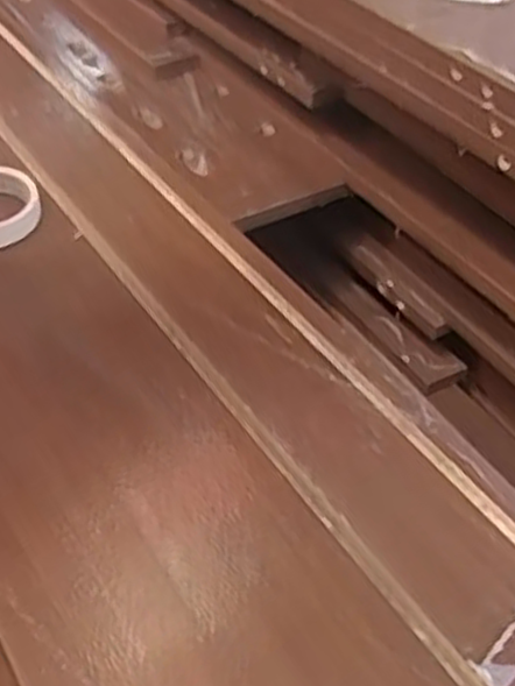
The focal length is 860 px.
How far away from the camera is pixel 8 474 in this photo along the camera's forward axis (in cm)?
50.8

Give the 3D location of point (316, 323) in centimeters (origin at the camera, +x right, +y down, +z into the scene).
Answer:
(4.1, -1.4, 62.2)

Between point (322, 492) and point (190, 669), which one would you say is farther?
point (322, 492)

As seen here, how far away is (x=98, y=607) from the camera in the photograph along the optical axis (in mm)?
446

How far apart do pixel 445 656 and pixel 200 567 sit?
0.136 metres

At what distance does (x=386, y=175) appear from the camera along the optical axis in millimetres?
825

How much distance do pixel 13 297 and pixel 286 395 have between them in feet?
0.735

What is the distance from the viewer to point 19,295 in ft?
2.087

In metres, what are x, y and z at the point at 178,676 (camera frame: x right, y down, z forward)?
(-0.040, 0.170, 0.425)

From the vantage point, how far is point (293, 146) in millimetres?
916

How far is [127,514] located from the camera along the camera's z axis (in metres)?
0.491

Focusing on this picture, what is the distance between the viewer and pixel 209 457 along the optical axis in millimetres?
528

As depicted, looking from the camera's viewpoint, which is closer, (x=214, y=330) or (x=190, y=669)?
(x=190, y=669)

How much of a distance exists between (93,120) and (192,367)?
0.349m

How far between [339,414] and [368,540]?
0.096m

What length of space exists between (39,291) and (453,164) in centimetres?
38.0

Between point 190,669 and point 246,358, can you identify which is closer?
point 190,669

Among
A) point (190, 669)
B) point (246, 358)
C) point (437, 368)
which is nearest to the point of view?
point (190, 669)

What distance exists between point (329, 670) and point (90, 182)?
47.5 cm

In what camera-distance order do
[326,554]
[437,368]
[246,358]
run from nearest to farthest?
[326,554] < [246,358] < [437,368]

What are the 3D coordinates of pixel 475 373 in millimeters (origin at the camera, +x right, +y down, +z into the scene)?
(221, 32, 897)

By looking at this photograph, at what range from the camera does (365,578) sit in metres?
0.473

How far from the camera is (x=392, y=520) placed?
0.502 meters
